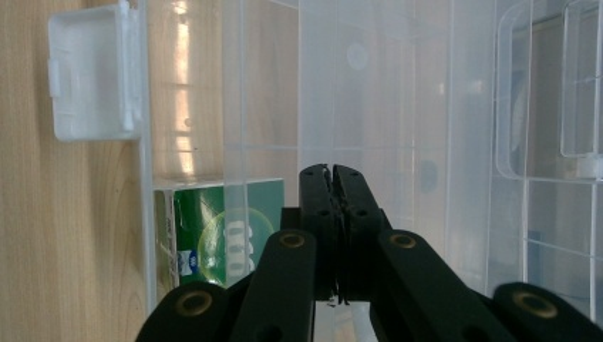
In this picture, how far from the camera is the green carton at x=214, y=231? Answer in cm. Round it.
It's 19 cm away.
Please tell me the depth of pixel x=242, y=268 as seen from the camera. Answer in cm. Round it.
Estimated at 20 cm.
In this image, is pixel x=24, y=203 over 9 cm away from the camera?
Yes
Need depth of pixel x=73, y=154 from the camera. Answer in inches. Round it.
I'd estimate 8 in.
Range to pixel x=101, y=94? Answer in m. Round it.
That's 0.16 m.
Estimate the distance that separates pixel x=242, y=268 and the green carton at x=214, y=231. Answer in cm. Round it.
They're about 3 cm apart.
